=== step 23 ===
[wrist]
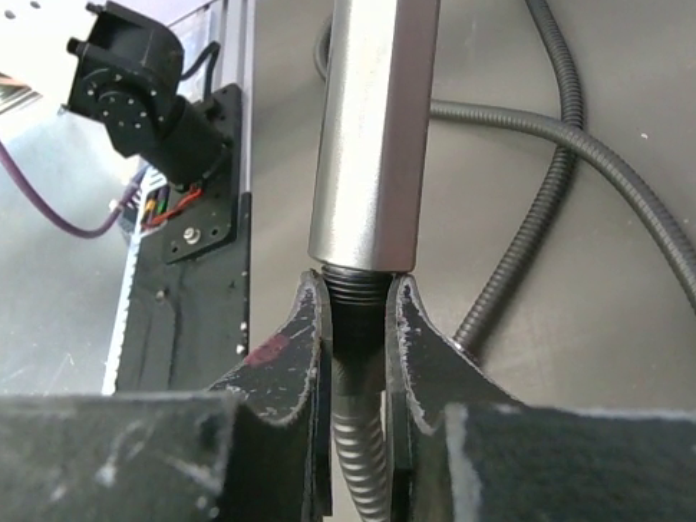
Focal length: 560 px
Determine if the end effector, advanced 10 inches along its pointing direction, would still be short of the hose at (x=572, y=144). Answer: no
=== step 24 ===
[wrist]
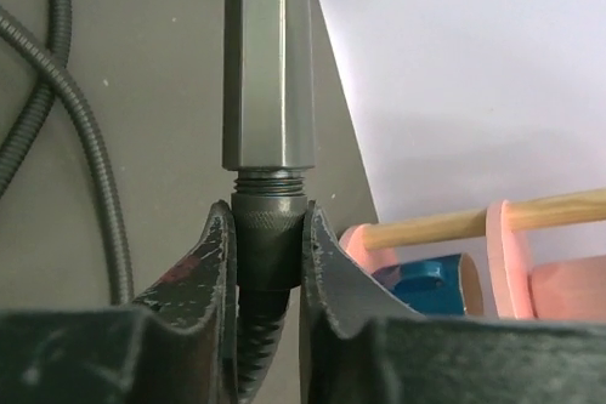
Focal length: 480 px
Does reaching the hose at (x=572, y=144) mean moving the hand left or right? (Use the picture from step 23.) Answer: right
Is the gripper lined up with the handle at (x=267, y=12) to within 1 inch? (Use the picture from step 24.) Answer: no
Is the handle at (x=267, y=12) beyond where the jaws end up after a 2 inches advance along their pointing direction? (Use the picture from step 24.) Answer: no
